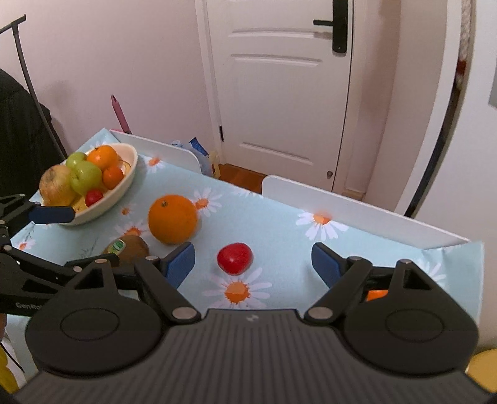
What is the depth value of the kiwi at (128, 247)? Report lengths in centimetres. Approximately 21.0 centimetres.
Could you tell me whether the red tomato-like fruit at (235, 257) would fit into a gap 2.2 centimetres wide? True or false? False.
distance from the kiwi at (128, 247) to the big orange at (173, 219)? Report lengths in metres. Approximately 0.058 metres.
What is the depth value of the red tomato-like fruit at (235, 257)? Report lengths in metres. Approximately 0.214 metres.
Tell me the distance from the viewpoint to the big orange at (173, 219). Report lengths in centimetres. Approximately 23.4 centimetres.
